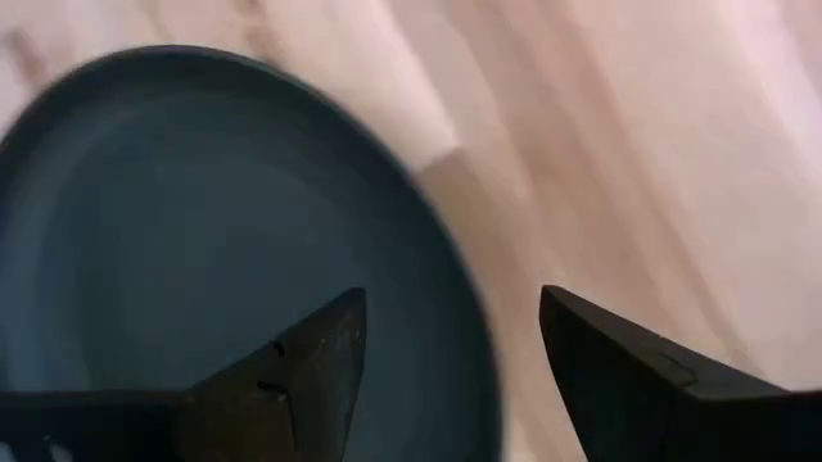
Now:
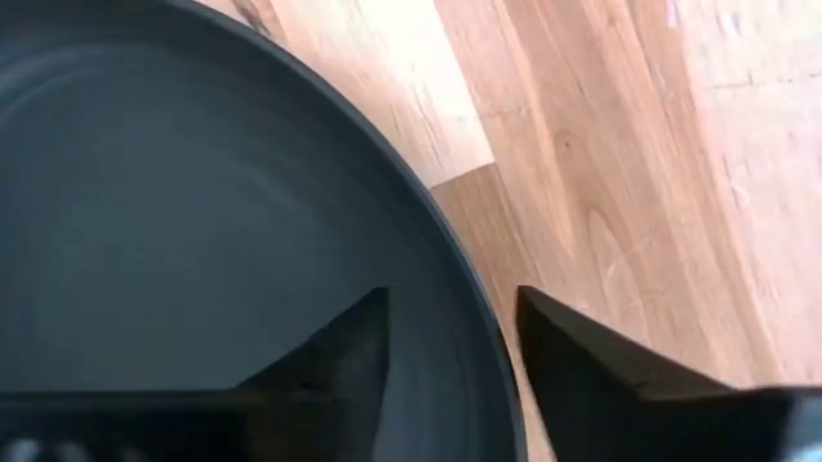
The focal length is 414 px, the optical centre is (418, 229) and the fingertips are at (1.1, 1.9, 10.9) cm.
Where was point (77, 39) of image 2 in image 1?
[138, 95]
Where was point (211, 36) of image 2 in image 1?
[238, 76]
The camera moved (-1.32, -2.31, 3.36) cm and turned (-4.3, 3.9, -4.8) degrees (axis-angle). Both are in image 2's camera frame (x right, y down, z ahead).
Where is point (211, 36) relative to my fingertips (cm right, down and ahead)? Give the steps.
Same point in image 1: (238, 76)
Lens distortion: small
Corrected for the turn = (238, 76) rotated by (4.3, -3.9, 4.8) degrees = (213, 17)
Parallax in y = 17 − 36 = -19 px
Pixels from centre = 17 − 229 = -212 px
Depth = (focal length × move down − pixels from centre × move ahead) ÷ parallax = (414 × (-2.31) − (-212) × 3.36) ÷ (-19) = (-956.34 − (-712.32)) ÷ (-19) = -244.02 ÷ (-19) = 12.8 cm
Right of the camera = (x − centre x) × depth ÷ focal length = (211 − 418) × 12.8 ÷ 414 = -6.4 cm
Down from the camera = (y − centre y) × depth ÷ focal length = (36 − 229) × 12.8 ÷ 414 = -6.0 cm
From the fingertips = (right, down, depth) − fingertips = (-6.4, -6.0, 12.8) − (1.1, 1.9, 10.9) = (-7.5, -7.9, 1.9) cm
Would closing now pinch that exact spot? no
